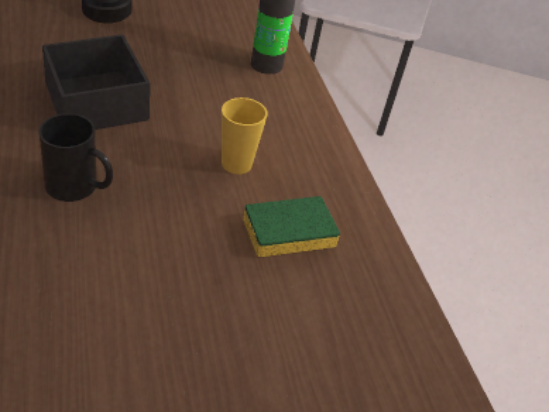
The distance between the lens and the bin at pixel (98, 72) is 114 centimeters.
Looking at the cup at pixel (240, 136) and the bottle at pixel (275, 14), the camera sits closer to the cup.
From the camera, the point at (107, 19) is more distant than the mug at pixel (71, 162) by 38 centimeters.
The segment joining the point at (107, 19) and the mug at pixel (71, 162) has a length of 49 centimeters.
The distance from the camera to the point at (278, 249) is 90 centimeters.
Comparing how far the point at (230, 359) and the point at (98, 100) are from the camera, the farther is the point at (98, 100).
